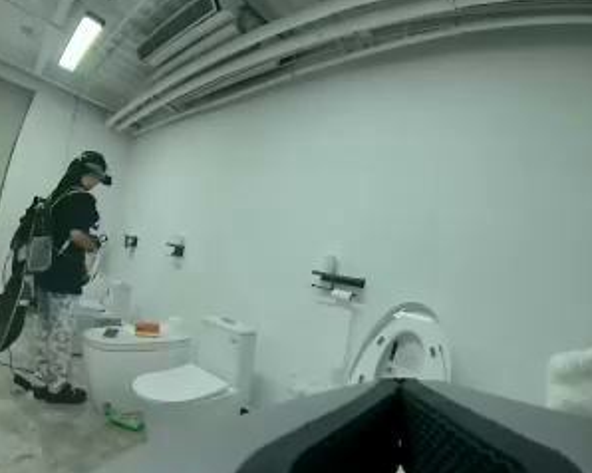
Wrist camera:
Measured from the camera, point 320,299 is 169.3cm away.
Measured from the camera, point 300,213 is 191.9cm away.
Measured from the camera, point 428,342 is 108.1cm away.
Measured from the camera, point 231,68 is 232.7cm away.
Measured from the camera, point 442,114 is 142.4cm away.
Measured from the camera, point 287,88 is 232.5cm away.
